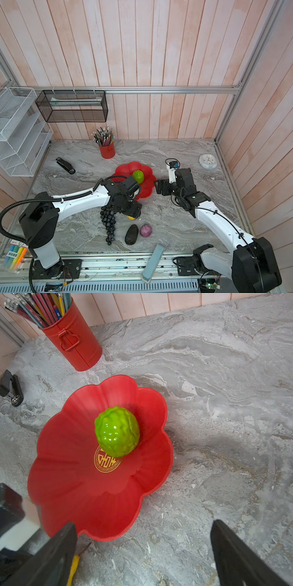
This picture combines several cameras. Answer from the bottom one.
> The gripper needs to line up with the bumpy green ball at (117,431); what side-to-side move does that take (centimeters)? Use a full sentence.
The TCP must translate sideways to align with the bumpy green ball at (117,431), by 3 centimeters to the left.
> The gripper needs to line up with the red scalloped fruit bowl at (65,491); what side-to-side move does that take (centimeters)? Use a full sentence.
The TCP must translate sideways to align with the red scalloped fruit bowl at (65,491), by 13 centimeters to the left.
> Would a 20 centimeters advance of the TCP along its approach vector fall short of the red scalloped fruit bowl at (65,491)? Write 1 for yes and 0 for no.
0
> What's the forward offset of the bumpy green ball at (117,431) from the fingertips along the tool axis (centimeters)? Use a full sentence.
The along-axis distance from the fingertips to the bumpy green ball at (117,431) works out to 15 centimeters.
